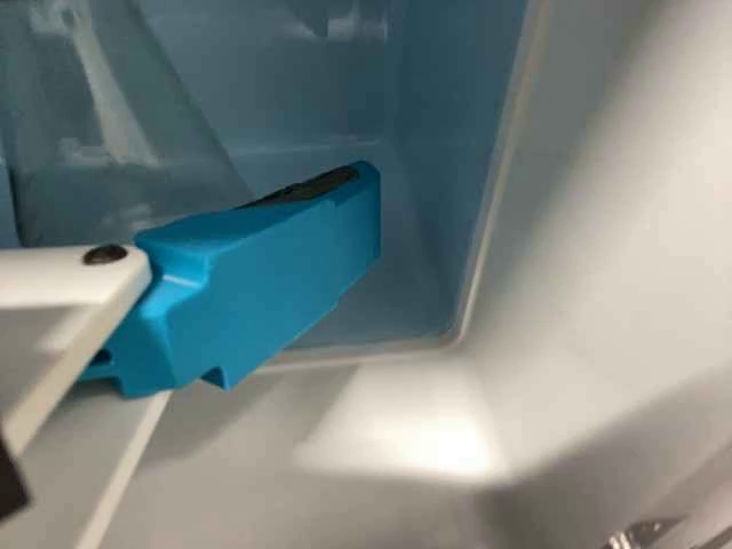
Tell me the distance from the camera to point (368, 16). A rough figure will do.
0.22 metres.
Compute the norm of the vector from point (367, 337) to point (406, 86). A rough figure will do.
0.11 metres.
Estimate depth: point (546, 421). A rough figure will do.
0.12 metres.
Could you tell me how far apart point (297, 502) and point (485, 402) really are? A rough figure will do.
0.06 metres.
Point (297, 502) or point (406, 86): which one is farther away from the camera?
Point (406, 86).
